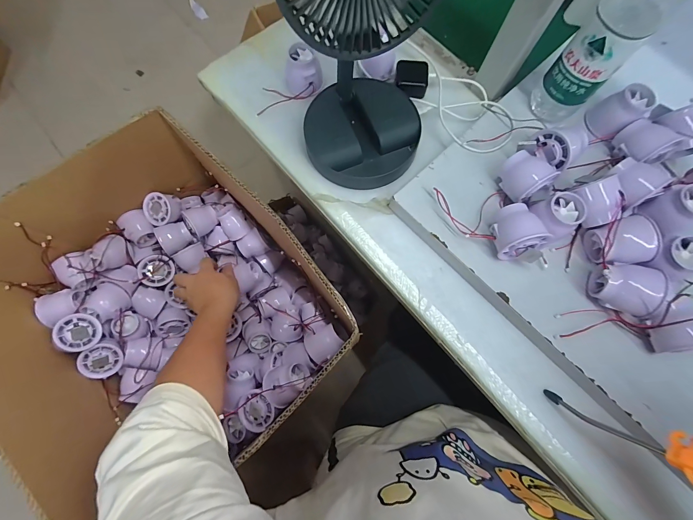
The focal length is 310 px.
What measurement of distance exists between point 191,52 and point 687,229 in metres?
1.725

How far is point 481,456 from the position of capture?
0.357 meters

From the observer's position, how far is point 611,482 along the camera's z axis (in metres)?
0.344

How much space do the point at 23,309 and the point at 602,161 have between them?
2.842 ft

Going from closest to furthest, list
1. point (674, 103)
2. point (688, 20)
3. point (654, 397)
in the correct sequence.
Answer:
point (654, 397)
point (674, 103)
point (688, 20)

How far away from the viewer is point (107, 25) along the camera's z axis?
1396 millimetres

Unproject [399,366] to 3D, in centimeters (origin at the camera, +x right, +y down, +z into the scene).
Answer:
(9.7, 19.5, 56.4)

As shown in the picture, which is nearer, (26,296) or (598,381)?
(598,381)

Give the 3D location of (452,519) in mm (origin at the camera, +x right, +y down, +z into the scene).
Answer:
(82, 202, 238)

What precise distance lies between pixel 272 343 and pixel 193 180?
343 mm

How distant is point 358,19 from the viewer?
0.885ft

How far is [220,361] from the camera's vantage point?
39.7 centimetres

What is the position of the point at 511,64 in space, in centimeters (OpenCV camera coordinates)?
(21.9, -25.9, 40.7)

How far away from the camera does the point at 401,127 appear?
1.404ft

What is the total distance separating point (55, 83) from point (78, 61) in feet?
0.444

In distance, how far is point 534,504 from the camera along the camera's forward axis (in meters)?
0.283

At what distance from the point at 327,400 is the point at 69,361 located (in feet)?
2.437

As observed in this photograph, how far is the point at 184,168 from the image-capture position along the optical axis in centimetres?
55.5

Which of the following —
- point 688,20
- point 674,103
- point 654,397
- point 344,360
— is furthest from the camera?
point 344,360

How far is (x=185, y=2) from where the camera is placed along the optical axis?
1.425 metres

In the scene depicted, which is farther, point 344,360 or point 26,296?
point 344,360

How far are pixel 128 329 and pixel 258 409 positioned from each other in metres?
0.280

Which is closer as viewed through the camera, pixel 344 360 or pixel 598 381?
pixel 598 381
